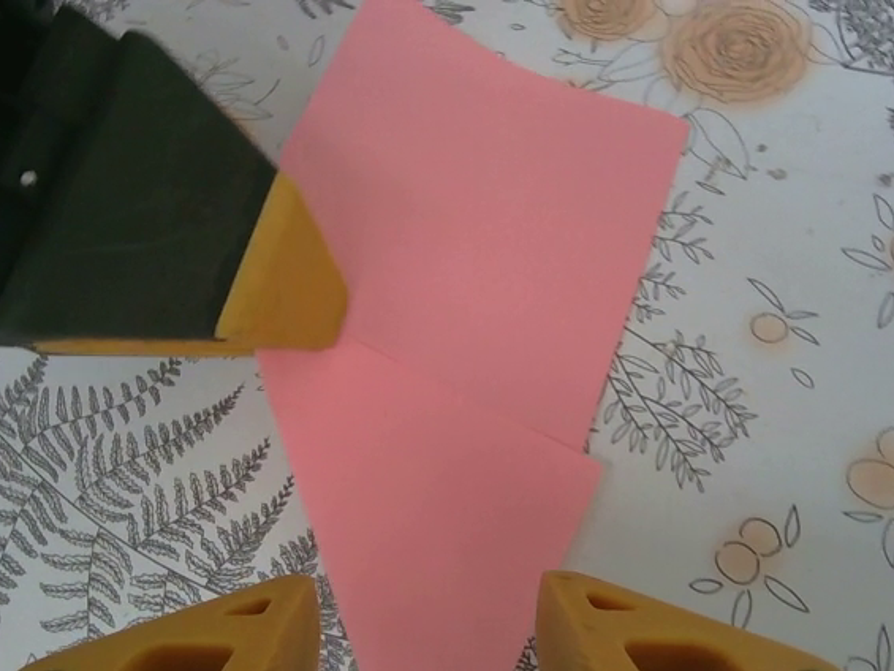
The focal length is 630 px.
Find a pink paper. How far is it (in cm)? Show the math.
Location: (442, 505)
Endpoints: (327, 569), (596, 479)
Size in the image = √((596 - 327)² + (569 - 479)²) = 284 px
True size ≈ 7.0 cm
Depth = focal length · true size / size in the image = 630 · 7.0 / 284 = 15.5 cm
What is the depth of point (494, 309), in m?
0.171
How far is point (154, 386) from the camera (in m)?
0.181
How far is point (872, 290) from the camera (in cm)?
15.5
